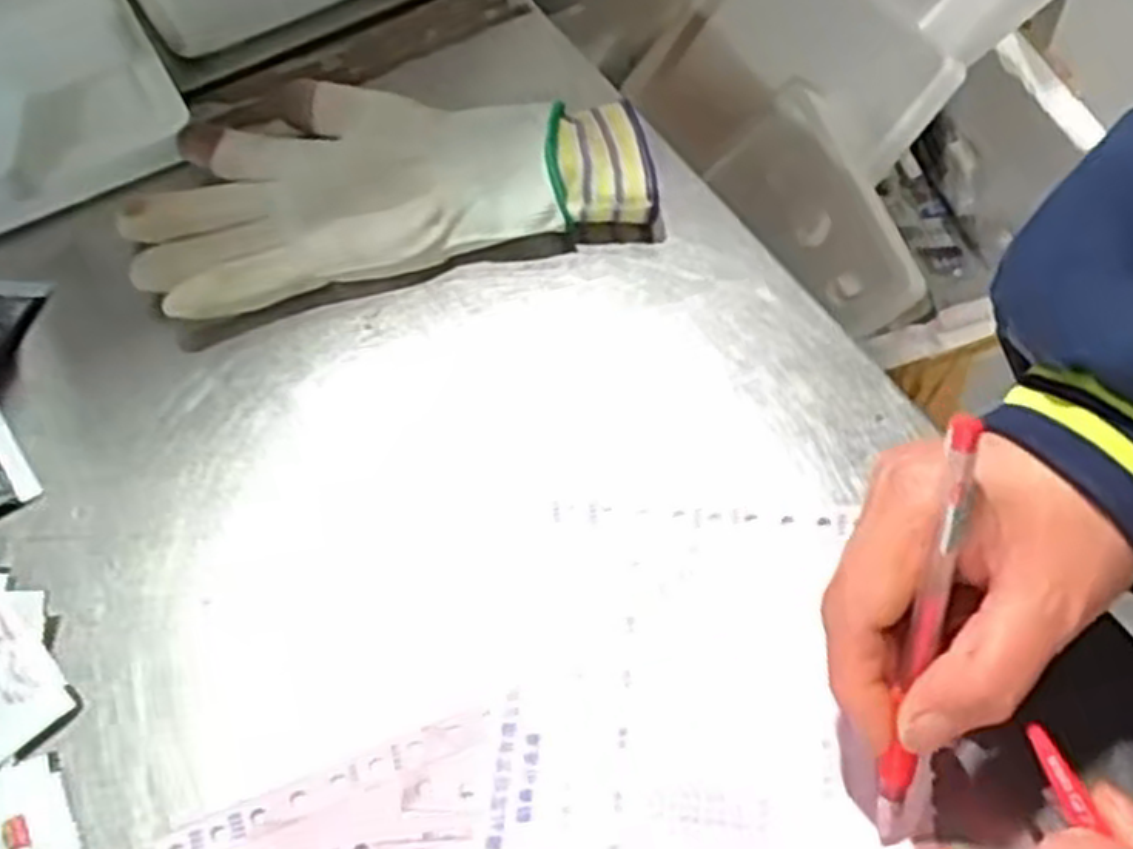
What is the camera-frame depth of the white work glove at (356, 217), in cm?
47.1
